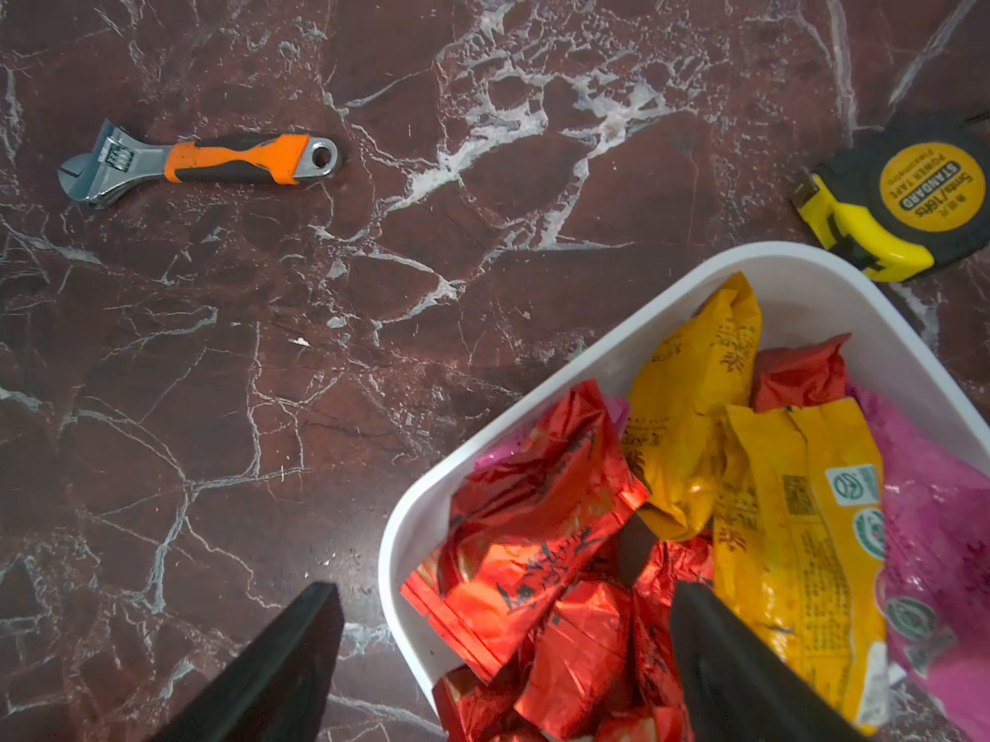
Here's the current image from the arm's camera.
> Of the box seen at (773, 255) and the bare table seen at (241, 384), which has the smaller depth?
box
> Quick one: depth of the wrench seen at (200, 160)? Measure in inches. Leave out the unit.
10.6
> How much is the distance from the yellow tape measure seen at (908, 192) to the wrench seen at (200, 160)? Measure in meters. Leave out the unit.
0.395
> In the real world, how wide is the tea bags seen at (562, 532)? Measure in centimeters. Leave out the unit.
5.9
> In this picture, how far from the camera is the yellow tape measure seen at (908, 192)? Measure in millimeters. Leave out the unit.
195
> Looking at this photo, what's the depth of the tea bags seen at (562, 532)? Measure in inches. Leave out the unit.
6.8
